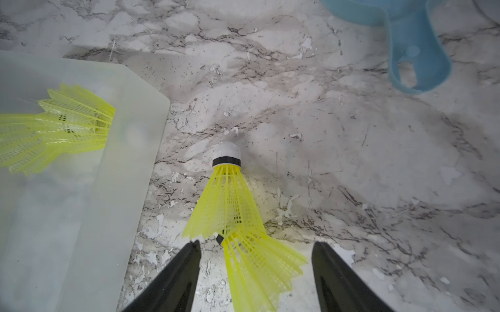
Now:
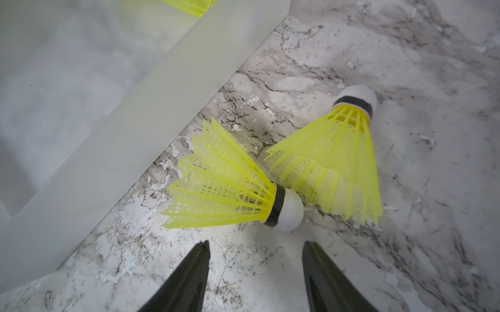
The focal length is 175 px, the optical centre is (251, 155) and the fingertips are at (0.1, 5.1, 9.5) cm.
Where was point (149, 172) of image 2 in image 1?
[128, 272]
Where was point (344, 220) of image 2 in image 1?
[271, 224]
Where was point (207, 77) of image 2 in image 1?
[130, 184]
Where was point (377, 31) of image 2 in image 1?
[232, 81]
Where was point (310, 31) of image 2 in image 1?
[190, 106]
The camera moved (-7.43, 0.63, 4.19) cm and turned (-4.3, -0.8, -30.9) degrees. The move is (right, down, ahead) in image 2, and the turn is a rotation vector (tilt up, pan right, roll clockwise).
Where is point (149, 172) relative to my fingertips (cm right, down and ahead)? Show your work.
Same point in image 1: (128, 272)
Lens distortion: small, but non-square pixels can throw off triangulation
Depth ≈ 14.1 cm
Right of the camera = (x - centre x) · depth / focal length = (149 - 251) · 14.1 / 175 = -8.2 cm
Down from the camera = (y - centre y) · depth / focal length = (172 - 155) · 14.1 / 175 = 1.4 cm
From the fingertips = (right, down, depth) - fingertips = (-8.2, 1.4, 14.1) - (0.1, 5.1, 9.5) = (-8.3, -3.7, 4.6) cm
Between the fingers? no
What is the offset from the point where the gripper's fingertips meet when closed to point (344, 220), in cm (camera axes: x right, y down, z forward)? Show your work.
Same point in image 1: (271, 224)
Lens distortion: small
Without the rotation = (271, 224) rotated by (4.3, 0.8, 30.9) degrees = (239, 211)
Shift in x = 239 - 344 = -105 px
Pixels from centre = 239 - 251 = -12 px
Depth = (focal length · move right - pixels from centre · move ahead) / shift = (175 · (-7.43) - (-12) · 4.19) / (-105) = (-1300.25 - (-50.28)) / (-105) = -1249.97 / (-105) = 11.9 cm
Right of the camera ≈ 6.4 cm
Down from the camera ≈ 4.2 cm
From the fingertips = (right, down, depth) - fingertips = (6.4, 4.2, 11.9) - (0.1, 5.1, 9.5) = (6.3, -0.9, 2.4) cm
Between the fingers? no
